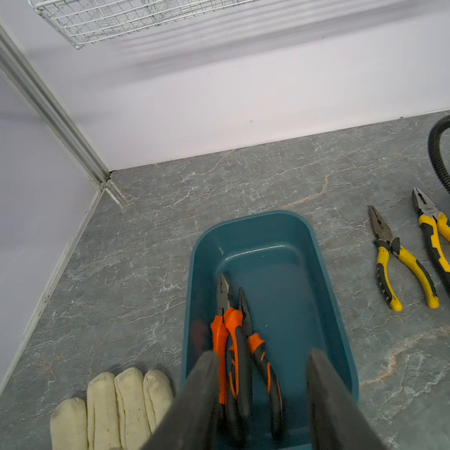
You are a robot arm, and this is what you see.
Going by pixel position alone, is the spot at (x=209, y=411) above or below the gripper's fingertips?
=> The spot at (x=209, y=411) appears below the gripper's fingertips in the photo.
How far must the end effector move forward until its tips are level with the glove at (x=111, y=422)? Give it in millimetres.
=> 94 mm from the fingertips.
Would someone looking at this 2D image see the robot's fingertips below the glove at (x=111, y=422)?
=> No.
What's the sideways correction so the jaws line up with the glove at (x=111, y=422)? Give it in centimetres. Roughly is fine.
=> For the glove at (x=111, y=422): 16 cm left.
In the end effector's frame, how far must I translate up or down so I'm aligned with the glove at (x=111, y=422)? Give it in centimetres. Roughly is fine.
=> The gripper should go 23 cm down.
